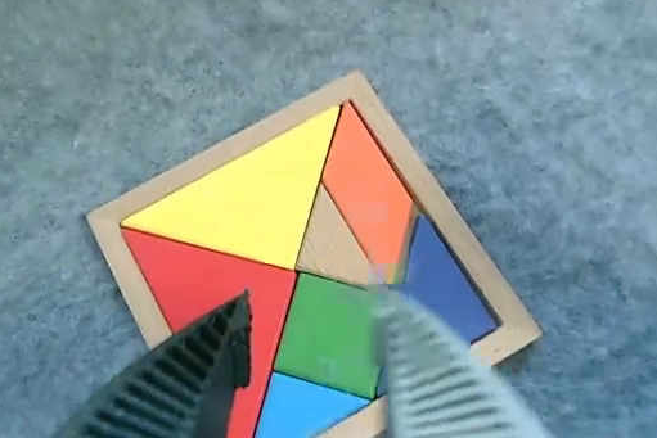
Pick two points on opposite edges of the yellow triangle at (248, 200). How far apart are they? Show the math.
True span ≈ 4.6 cm
Edges: (229, 163), (284, 267)
Span in the image = sqrt((284 - 229)^2 + (267 - 163)^2) = 118 px
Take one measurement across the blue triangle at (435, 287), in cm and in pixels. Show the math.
True span ≈ 3.7 cm
Edges: (410, 249), (472, 342)
Span in the image = sqrt((472 - 410)^2 + (342 - 249)^2) = 112 px
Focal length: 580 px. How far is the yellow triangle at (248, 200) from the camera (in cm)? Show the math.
Depth = focal length * true span / span in the image = 580 * 4.6 / 118 = 22.6 cm
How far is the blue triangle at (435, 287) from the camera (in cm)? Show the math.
Depth = focal length * true span / span in the image = 580 * 3.7 / 112 = 19.2 cm
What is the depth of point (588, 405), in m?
0.196
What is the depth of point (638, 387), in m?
0.196
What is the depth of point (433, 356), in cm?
10.0
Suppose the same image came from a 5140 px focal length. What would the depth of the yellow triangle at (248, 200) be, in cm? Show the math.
Depth = focal length * true span / span in the image = 5140 * 4.6 / 118 = 200.4 cm
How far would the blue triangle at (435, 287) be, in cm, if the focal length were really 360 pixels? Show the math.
Depth = focal length * true span / span in the image = 360 * 3.7 / 112 = 11.9 cm
